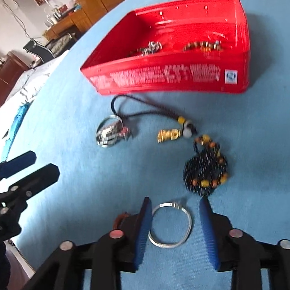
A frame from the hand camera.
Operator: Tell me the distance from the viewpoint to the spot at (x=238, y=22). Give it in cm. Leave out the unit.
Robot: 25.1
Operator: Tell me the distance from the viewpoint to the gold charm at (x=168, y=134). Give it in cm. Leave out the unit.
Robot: 19.8
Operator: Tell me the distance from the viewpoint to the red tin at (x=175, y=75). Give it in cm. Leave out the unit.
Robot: 20.1
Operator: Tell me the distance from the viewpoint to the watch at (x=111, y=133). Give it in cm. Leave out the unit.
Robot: 22.1
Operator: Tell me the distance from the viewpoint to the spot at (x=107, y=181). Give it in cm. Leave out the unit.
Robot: 20.9
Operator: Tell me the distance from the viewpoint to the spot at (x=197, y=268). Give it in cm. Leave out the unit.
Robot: 12.5
